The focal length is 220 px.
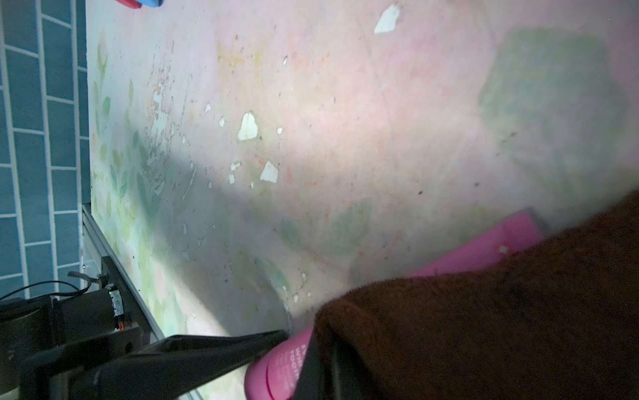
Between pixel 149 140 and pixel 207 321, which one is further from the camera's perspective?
pixel 149 140

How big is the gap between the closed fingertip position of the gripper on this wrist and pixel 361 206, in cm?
5.5

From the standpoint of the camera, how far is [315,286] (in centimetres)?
12.8

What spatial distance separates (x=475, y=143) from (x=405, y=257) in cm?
4.9

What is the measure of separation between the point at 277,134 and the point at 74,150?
60.0cm

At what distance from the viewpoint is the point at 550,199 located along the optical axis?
0.070m

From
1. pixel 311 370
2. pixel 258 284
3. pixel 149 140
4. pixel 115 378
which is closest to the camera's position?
pixel 311 370

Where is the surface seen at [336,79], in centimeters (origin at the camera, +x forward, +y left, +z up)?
(11.3, -0.8, 5.9)

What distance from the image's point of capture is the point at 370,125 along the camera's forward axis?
10.4 centimetres

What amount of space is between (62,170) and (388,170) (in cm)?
69.0

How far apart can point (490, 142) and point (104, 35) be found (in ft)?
1.687

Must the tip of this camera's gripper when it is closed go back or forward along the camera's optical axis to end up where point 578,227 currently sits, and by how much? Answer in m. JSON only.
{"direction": "back", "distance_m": 0.029}

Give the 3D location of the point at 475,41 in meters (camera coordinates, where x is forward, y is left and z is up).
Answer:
(0.080, -0.055, 0.054)

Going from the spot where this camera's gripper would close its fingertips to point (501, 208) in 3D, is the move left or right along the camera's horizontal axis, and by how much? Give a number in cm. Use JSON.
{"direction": "right", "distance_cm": 6.2}

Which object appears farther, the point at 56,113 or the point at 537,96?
the point at 56,113

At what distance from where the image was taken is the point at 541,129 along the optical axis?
71 millimetres

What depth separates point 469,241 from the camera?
8.3 centimetres

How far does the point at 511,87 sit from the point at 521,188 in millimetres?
31

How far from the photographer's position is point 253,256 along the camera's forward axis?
6.27 inches

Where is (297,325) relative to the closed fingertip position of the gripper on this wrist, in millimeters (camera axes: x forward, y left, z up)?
(43, 15, -18)

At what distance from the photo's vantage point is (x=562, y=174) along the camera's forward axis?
6.9cm

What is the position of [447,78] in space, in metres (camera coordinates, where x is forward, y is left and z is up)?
(0.085, -0.048, 0.045)

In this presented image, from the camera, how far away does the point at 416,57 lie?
91mm

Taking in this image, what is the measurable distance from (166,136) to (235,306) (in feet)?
0.582

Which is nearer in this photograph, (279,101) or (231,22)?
(279,101)

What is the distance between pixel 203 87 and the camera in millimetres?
186

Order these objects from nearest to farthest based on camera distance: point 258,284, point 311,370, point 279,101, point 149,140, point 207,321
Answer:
point 311,370 → point 279,101 → point 258,284 → point 207,321 → point 149,140
